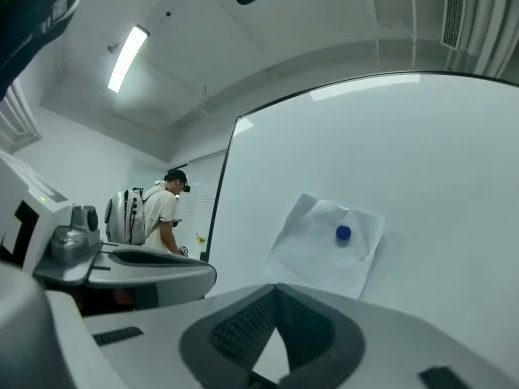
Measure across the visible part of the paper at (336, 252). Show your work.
Physical span ~ 20.6 cm
Endpoints: (279, 234), (372, 264)
Span in pixels = sqrt((372 - 279)**2 + (264 - 234)**2) = 98 px
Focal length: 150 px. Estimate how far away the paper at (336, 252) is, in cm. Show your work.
Depth = focal length * physical span / span in pixels = 150 * 20.6 / 98 = 31.5 cm
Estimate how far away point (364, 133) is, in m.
0.303
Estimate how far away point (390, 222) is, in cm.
24.2
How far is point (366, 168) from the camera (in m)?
0.288
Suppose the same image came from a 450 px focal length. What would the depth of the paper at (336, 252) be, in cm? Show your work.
Depth = focal length * physical span / span in pixels = 450 * 20.6 / 98 = 94.6 cm
